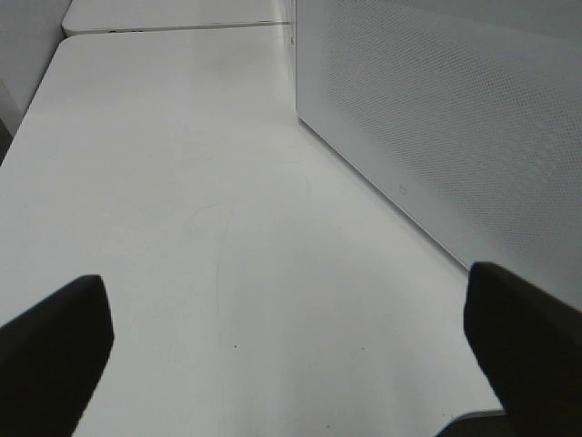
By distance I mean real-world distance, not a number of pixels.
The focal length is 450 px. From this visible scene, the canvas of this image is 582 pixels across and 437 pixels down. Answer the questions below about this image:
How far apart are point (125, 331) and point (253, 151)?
0.776ft

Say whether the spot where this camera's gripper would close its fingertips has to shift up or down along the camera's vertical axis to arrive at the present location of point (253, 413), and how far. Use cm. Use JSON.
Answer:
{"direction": "down", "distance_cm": 12.7}

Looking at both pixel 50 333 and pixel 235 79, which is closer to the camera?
pixel 50 333

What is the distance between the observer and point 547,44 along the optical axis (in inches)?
10.12

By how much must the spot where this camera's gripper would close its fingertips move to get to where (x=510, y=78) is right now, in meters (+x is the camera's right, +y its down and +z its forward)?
(0.140, -0.107, 0.165)

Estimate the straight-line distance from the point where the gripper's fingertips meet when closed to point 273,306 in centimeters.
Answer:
27.6

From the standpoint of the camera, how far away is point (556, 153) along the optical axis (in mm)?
280

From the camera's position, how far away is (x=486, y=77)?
302 mm

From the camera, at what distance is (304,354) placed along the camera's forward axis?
14.23 inches

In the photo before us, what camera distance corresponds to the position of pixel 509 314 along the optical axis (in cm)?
10.1

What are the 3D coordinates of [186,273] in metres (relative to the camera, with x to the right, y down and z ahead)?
(-0.094, 0.069, 0.414)

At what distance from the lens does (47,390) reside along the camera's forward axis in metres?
0.093

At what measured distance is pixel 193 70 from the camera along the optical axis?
628 millimetres

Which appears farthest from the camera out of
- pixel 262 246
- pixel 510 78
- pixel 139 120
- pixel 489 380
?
pixel 139 120

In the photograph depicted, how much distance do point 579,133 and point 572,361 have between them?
226mm

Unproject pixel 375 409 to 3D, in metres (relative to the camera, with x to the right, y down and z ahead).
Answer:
(0.063, 0.155, 0.334)

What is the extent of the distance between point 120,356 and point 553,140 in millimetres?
350

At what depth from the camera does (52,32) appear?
26.51 inches

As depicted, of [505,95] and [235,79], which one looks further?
[235,79]

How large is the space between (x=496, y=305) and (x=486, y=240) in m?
0.280

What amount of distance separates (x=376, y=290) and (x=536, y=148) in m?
0.175

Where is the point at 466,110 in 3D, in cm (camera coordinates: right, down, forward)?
(12.8, -6.4, 32.7)

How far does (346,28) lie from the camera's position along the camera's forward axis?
41.3 centimetres

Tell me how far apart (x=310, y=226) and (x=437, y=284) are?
0.129 meters

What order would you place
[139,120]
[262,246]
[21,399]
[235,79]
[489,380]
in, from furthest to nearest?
[235,79], [139,120], [262,246], [489,380], [21,399]

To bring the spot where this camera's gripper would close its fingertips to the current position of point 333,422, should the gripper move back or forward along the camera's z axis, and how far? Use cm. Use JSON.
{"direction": "forward", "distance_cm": 20.8}

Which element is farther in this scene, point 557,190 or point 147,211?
point 147,211
